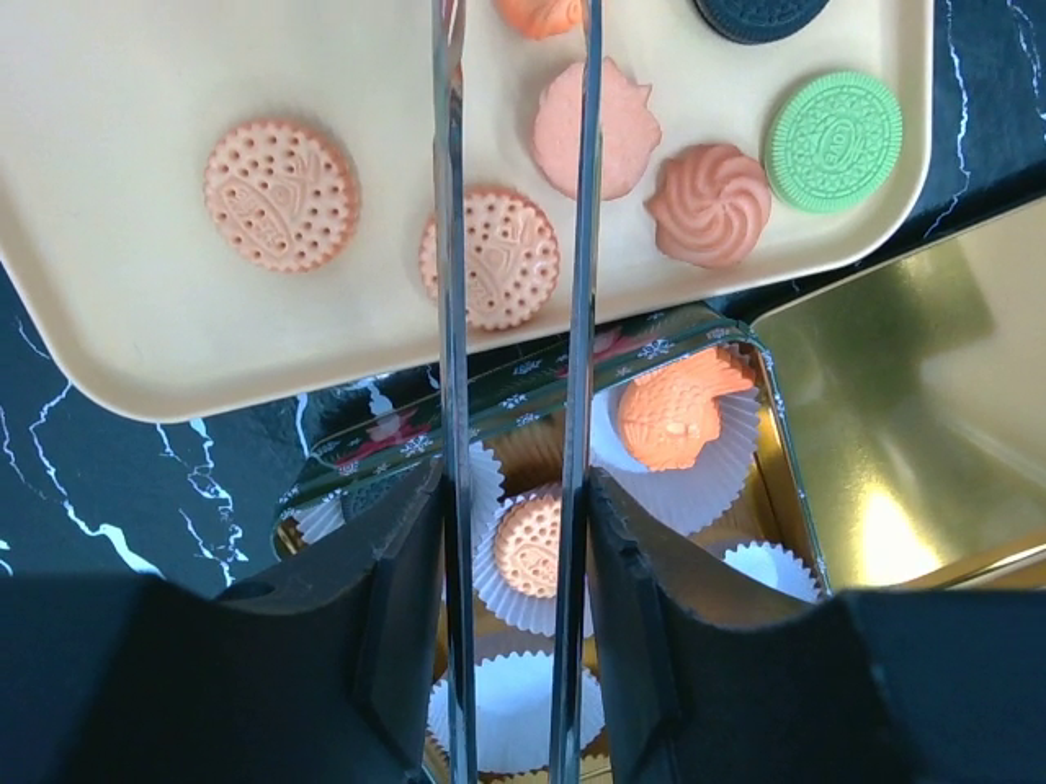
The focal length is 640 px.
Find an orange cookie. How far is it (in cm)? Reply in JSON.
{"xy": [281, 188], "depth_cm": 20.3}
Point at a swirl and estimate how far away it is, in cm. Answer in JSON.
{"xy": [710, 204], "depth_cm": 21.0}
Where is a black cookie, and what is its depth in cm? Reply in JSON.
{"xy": [754, 31], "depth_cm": 19.4}
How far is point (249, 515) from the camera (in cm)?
26.2
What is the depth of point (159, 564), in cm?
26.8
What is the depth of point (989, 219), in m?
0.22
